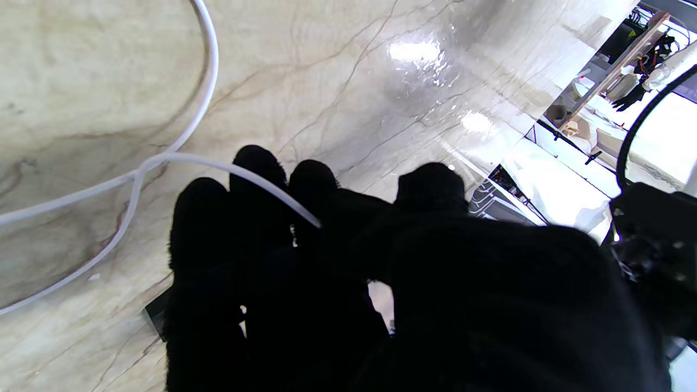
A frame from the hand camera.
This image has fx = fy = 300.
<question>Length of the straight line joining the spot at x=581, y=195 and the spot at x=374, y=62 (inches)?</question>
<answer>178.7 inches</answer>
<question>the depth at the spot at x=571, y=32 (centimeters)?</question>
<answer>42.3 centimeters</answer>
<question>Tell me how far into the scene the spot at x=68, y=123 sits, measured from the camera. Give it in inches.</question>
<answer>3.9 inches</answer>
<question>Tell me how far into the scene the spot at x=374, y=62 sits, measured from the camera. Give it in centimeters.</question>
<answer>18.3 centimeters</answer>
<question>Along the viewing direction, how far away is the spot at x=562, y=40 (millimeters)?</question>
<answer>425 millimeters</answer>
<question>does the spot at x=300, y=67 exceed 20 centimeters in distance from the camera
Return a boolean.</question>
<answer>false</answer>
